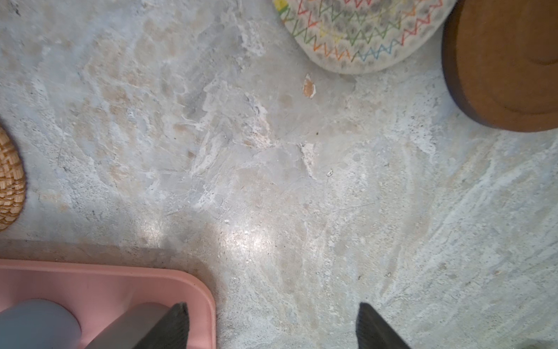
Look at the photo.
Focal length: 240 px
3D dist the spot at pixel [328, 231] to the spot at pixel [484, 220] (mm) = 114
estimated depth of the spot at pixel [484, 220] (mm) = 181
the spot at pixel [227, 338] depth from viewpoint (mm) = 206
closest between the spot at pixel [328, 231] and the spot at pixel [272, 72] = spot at pixel [272, 72]
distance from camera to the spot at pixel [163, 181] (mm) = 162
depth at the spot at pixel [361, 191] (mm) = 171
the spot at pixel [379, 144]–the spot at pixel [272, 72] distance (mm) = 83
